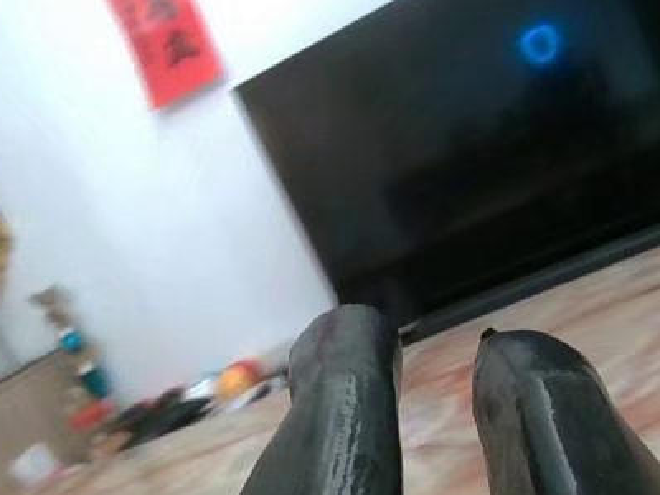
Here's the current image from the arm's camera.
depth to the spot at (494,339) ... 9.3 cm
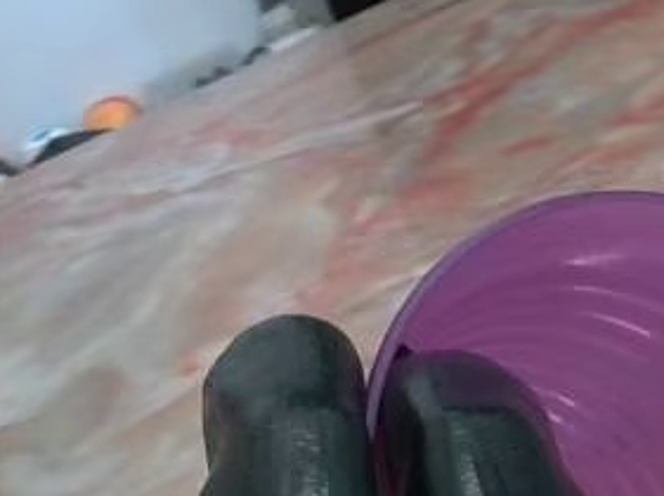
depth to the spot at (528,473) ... 7.4 cm
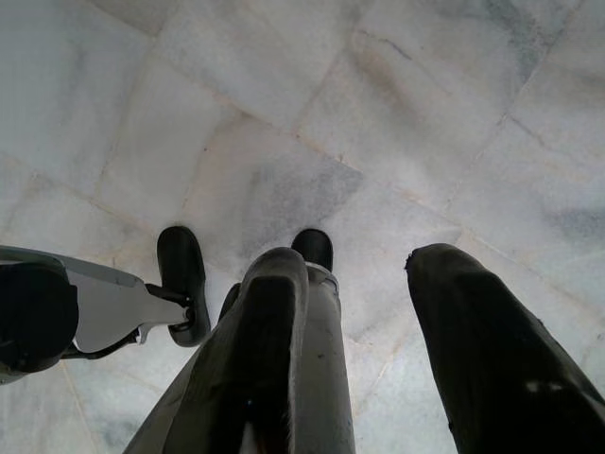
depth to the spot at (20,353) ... 27.0 cm
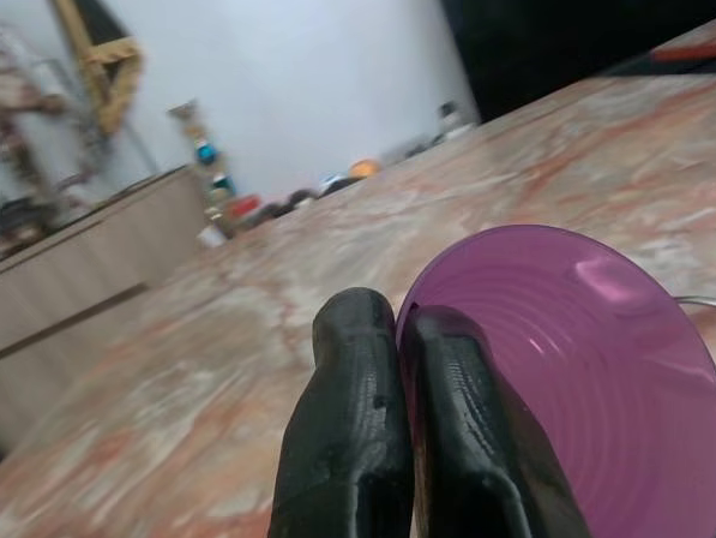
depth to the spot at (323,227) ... 76.3 cm
